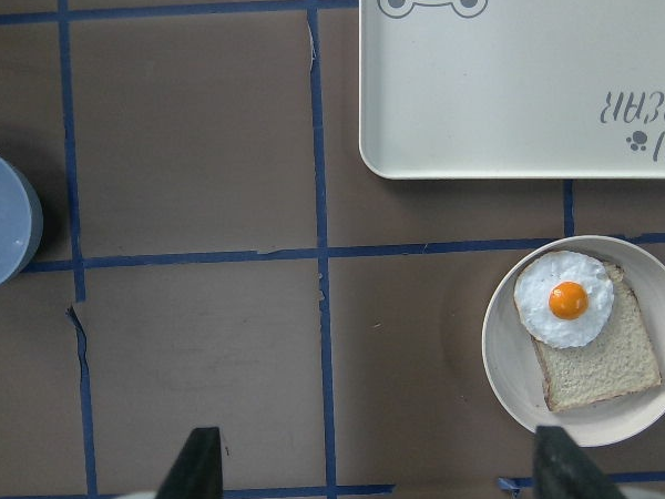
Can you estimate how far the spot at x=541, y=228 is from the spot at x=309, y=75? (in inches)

10.5 in.

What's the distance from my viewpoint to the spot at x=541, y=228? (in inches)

19.6 in.

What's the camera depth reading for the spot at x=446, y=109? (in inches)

19.4 in.

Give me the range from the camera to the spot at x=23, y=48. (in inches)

19.5 in.

